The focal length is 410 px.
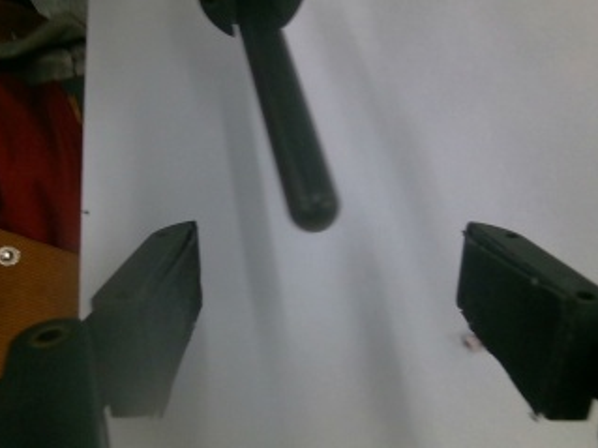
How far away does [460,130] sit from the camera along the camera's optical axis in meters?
0.179

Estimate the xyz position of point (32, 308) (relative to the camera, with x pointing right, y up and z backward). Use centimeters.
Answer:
(-14.2, -4.5, -21.4)

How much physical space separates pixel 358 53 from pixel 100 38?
12.9cm

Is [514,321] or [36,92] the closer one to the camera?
[514,321]

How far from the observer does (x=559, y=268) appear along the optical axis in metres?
0.074

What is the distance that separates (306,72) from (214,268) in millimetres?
100

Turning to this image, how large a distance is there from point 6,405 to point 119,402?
0.070 ft

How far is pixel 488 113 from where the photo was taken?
180 mm

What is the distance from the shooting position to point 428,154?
0.177m

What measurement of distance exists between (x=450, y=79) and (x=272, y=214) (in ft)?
0.333

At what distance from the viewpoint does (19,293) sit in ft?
0.703

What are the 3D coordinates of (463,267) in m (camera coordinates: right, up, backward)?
(0.039, -0.010, -0.097)

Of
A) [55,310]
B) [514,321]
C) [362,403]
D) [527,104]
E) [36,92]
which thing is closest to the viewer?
[514,321]

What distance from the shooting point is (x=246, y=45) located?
113 mm

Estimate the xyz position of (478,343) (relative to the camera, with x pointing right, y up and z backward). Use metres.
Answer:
(0.069, -0.046, -0.158)

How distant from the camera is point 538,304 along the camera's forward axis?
0.071 metres

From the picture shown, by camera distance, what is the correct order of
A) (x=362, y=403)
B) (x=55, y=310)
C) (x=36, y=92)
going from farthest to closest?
1. (x=36, y=92)
2. (x=55, y=310)
3. (x=362, y=403)

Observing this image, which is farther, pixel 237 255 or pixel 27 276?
pixel 27 276

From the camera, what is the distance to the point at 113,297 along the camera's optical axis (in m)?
0.068

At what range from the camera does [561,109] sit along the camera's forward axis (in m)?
0.179

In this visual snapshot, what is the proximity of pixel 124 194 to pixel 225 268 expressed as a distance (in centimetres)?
5.8

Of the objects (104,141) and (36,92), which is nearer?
(104,141)

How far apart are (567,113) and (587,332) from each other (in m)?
0.148
